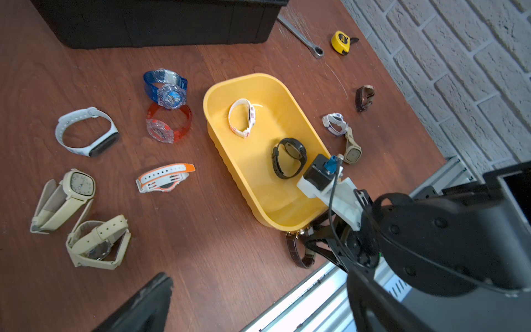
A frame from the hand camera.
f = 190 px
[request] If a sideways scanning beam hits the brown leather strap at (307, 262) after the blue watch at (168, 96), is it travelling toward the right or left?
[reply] right
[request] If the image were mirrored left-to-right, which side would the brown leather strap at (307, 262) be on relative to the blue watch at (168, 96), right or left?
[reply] left
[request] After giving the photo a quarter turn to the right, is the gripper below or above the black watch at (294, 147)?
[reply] above
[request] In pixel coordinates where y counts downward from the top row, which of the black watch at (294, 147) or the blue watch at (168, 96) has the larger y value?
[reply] the black watch
